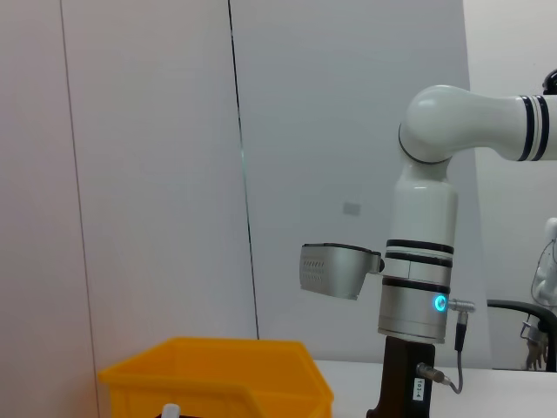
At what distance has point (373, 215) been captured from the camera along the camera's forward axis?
2.989ft

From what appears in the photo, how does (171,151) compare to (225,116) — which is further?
(225,116)

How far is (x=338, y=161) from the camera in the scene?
3.051 feet

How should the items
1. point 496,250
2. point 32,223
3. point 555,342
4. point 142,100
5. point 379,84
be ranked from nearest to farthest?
1. point 32,223
2. point 142,100
3. point 379,84
4. point 555,342
5. point 496,250

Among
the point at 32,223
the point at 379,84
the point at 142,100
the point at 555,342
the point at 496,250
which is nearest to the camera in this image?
the point at 32,223

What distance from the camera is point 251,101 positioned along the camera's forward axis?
0.985 meters

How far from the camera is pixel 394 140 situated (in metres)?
0.894

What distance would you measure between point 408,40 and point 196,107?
36.8 centimetres

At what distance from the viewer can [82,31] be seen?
25.81 inches

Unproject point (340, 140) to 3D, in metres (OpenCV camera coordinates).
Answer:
(0.119, -0.123, 0.927)

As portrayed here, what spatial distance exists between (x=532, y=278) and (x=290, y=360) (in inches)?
85.97

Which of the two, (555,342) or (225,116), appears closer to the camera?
(225,116)

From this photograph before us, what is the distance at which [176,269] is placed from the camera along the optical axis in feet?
2.580

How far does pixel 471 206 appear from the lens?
85.8 centimetres

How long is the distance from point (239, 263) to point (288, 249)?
0.093 metres

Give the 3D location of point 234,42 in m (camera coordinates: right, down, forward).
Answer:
(-0.071, -0.315, 0.992)

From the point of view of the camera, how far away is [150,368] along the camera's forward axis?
2.099 feet

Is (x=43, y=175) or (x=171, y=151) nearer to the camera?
(x=43, y=175)

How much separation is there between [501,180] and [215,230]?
1.972m

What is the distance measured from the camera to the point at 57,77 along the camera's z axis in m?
0.614

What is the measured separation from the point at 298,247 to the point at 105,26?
48.6cm

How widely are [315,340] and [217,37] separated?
57.4 centimetres

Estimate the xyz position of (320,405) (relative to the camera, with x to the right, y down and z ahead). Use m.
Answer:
(0.052, 0.210, 0.575)
